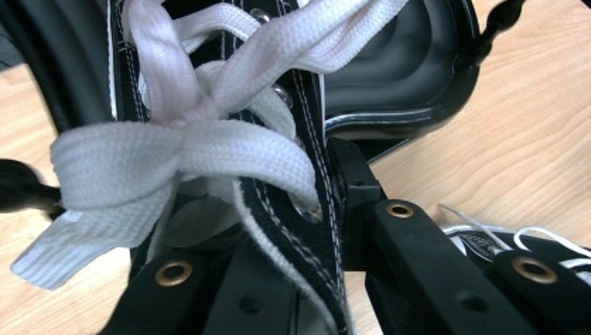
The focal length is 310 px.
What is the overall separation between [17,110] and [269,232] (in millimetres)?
388

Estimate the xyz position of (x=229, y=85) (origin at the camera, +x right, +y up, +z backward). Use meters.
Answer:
(-0.018, 0.022, -0.083)

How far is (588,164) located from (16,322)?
0.556 metres

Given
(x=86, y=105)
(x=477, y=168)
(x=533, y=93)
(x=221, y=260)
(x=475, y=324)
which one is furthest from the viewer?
(x=533, y=93)

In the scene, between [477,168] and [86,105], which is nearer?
[86,105]

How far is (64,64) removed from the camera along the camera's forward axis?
0.171 meters

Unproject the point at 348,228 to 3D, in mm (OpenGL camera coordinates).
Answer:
(15, -17, -84)

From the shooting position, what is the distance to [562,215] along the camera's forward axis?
292 mm

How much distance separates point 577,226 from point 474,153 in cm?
11.3

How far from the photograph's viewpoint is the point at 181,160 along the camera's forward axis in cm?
7.0

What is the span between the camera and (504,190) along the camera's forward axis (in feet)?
0.984

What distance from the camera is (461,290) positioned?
52 mm

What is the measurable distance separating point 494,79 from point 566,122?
8.5cm

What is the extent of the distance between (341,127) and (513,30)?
0.314m

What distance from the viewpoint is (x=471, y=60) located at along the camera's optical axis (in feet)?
0.710

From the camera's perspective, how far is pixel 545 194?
0.298 meters

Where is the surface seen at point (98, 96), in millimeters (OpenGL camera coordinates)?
(-110, 39, -171)

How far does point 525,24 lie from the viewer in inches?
14.36

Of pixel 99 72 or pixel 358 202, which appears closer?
pixel 358 202

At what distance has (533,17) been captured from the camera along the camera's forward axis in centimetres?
36.8

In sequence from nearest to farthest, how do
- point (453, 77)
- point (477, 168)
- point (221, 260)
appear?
point (221, 260) → point (453, 77) → point (477, 168)

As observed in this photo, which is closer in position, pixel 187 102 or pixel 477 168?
pixel 187 102
